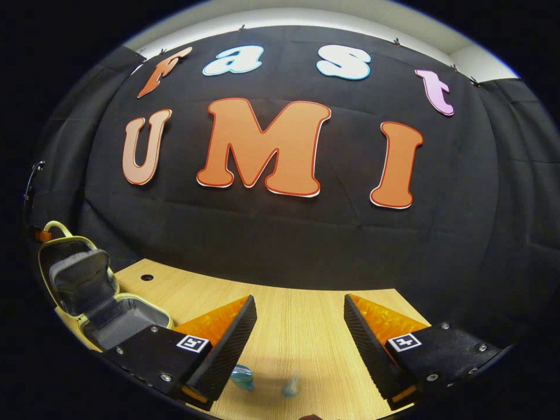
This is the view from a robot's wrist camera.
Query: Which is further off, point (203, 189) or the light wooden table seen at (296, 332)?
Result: point (203, 189)
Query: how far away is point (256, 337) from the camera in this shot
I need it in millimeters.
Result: 372
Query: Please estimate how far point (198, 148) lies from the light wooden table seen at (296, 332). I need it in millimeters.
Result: 657
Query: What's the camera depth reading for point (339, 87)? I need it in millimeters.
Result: 427
